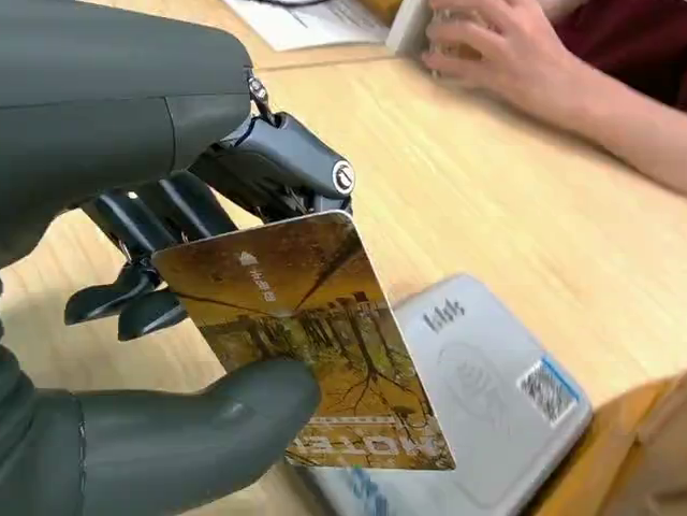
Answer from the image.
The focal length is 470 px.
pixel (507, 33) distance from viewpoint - 35.1 cm
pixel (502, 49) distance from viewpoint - 35.6 cm
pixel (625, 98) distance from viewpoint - 36.7 cm
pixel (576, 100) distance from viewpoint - 36.7 cm
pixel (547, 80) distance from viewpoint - 36.3 cm
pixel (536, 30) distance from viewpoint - 34.8 cm
